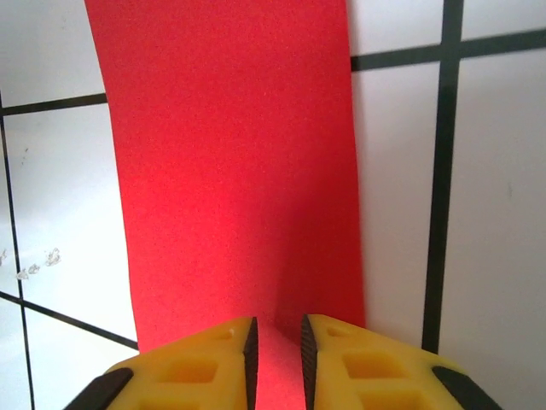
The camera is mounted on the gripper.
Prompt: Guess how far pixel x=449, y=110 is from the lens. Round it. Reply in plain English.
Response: Looking through the camera, pixel x=449, y=110 is about 8 cm away.

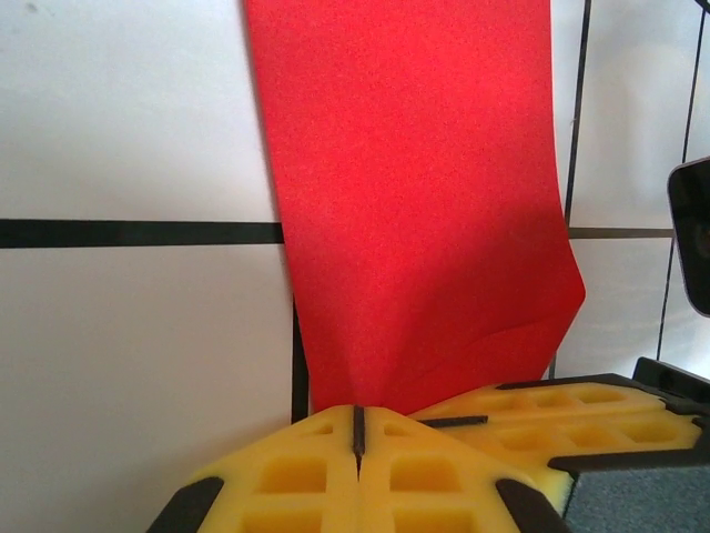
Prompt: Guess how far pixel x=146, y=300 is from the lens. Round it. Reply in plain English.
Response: Looking through the camera, pixel x=146, y=300 is about 7 cm away.

